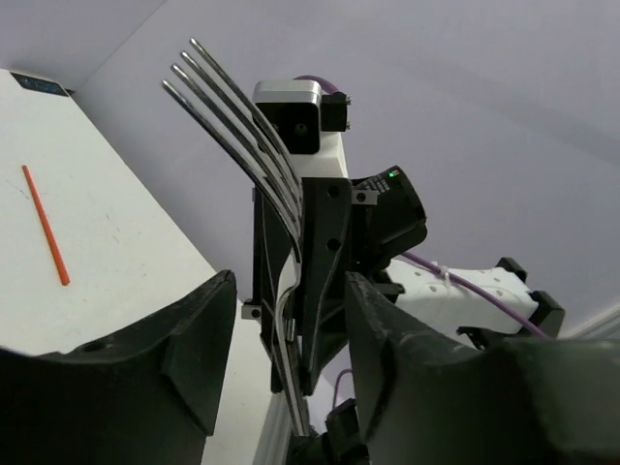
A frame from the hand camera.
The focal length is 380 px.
Input: Could you estimate how far the red chopstick @ x=45, y=227 is from the camera? A rough figure will do.
Output: 47 cm
Input: depth from camera for point x=232, y=342
A rough figure will do.
Output: 67 cm
Input: dist point x=376, y=232 to the red chopstick @ x=45, y=227? A rough figure will do.
Output: 41 cm
Input: Give me the range from the camera to point x=615, y=138. A rough figure will do.
Output: 66 cm
Input: Looking at this photo, what's the depth of point x=591, y=311? A rough figure will do.
Output: 72 cm
Input: what depth is point x=376, y=232 at
A rough figure will do.
Output: 31 cm
Input: Report the point-to-point distance between point x=615, y=138 and point x=151, y=339. A rough figure will do.
Output: 84 cm
Input: Tell me the distance from the viewpoint to point x=360, y=311. A rough figure will do.
Output: 10 cm
